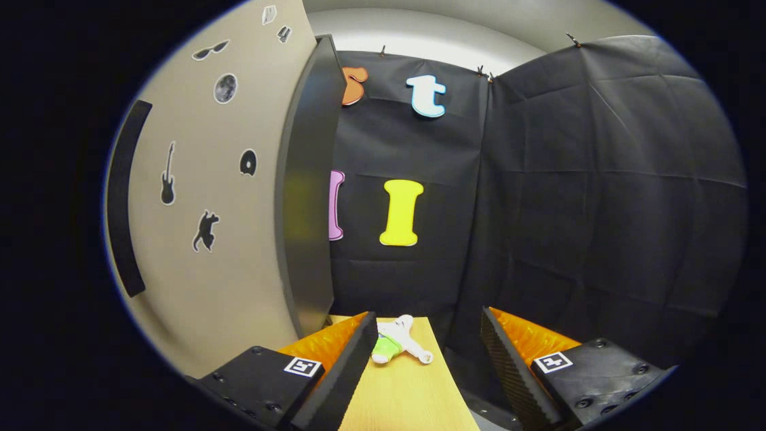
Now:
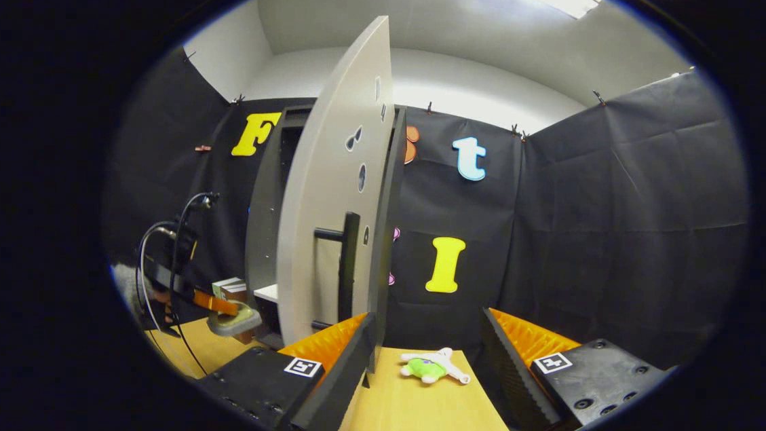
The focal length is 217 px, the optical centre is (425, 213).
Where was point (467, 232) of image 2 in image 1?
[426, 174]
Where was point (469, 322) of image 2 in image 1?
[433, 281]
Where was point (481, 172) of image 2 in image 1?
[440, 109]
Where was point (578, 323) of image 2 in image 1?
[561, 285]
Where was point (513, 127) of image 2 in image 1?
[479, 69]
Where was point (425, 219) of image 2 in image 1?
[374, 160]
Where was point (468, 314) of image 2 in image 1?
[431, 272]
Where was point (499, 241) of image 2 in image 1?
[462, 186]
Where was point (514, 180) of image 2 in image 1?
[480, 119]
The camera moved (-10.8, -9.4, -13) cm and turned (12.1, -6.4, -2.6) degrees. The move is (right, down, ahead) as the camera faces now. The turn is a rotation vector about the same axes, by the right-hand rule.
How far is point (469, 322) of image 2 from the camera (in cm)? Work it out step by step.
Match in image 1: (433, 281)
Lens distortion: too large to triangulate
Depth by eye: about 107.4 cm
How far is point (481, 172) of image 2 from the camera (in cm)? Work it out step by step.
Match in image 1: (440, 109)
Lens distortion: too large to triangulate
Depth by eye: about 113.9 cm
